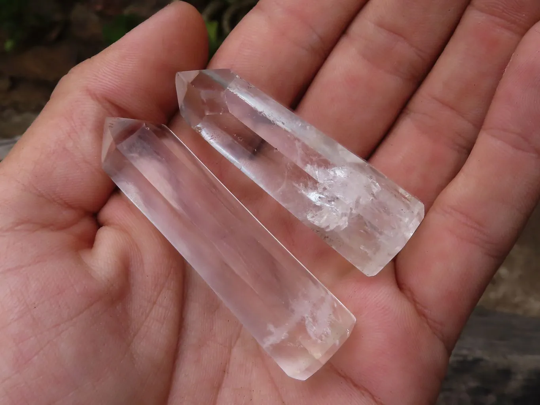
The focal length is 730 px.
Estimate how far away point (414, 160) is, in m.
0.161
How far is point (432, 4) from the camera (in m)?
0.167
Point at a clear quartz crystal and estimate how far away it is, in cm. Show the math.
Pixel: (227, 245)
Opposite edges: (108, 120), (331, 356)
Size in the image = sqrt((331 - 108)**2 + (356 - 120)**2) = 325 px
Real size ~ 6.7 cm
Distance = focal length * real size / size in the image = 730 * 6.7 / 325 = 15.0 cm
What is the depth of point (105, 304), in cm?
14.4
